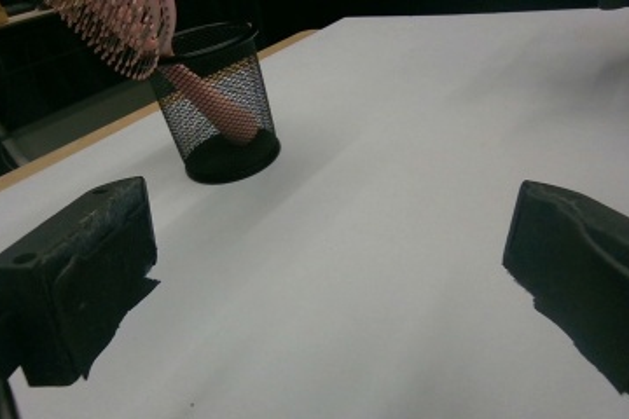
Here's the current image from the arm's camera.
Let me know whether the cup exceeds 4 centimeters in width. Yep.
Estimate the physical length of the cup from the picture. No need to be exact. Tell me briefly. It's 12 centimeters long.
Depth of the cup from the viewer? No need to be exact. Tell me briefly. 25 centimeters from the camera.
